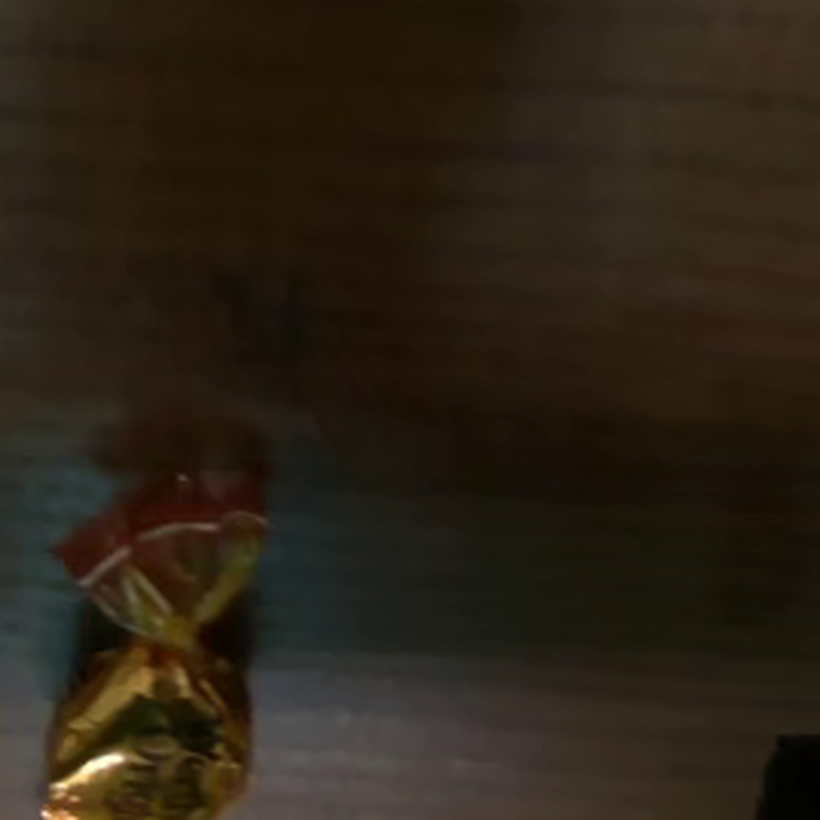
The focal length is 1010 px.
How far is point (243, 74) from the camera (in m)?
0.088
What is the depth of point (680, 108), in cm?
9.1
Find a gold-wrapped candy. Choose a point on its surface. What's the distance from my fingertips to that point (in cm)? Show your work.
Where the fingertips would meet: at (306, 737), depth ≈ 9.9 cm
Gold-wrapped candy: at (148, 726), depth ≈ 9.8 cm
Forward = object depth − fingertip depth = 9.8 − 9.9 = -0.1 cm
Right of the fingertips ≈ -1.5 cm
Down from the fingertips ≈ -0.1 cm
Straight-line distance = √(forward² + right² + down²) = √((-0.1)² + (-1.5)² + (-0.1)²) = 1.5 cm
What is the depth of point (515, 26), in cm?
8.8
